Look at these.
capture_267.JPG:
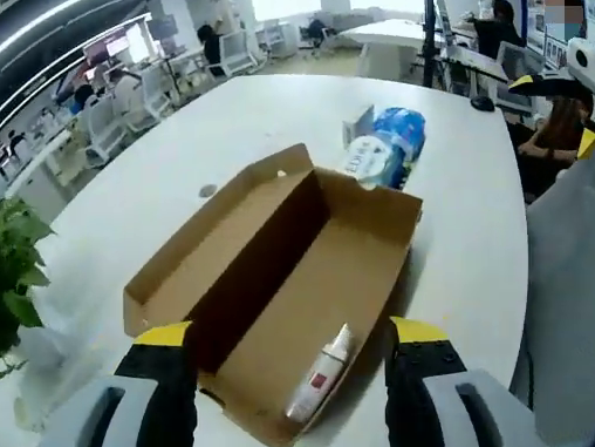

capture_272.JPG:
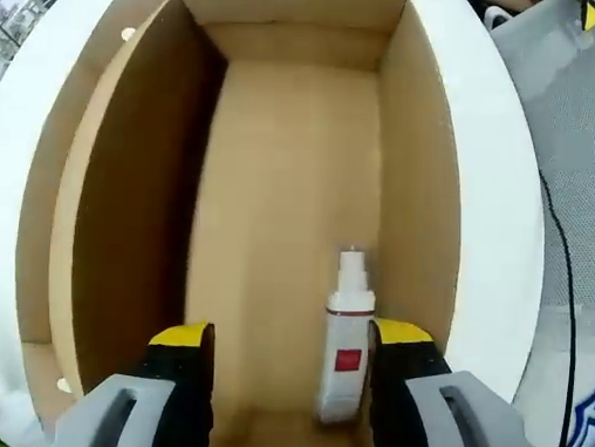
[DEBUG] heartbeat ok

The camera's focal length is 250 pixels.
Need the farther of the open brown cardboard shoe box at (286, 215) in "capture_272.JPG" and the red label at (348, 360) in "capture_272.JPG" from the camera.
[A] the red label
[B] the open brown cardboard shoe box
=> B
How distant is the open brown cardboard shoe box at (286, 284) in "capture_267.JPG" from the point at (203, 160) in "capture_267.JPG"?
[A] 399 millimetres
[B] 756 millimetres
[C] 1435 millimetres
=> A
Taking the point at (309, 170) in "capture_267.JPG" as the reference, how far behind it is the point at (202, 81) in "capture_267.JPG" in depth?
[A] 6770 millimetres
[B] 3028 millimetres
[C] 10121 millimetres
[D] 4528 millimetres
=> B
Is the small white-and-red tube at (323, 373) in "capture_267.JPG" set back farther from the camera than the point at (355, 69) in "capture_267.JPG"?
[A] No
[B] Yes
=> A
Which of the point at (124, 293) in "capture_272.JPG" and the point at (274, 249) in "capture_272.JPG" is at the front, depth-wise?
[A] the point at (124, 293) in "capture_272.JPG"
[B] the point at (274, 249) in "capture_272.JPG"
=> A
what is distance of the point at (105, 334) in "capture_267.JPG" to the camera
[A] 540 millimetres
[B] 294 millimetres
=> B
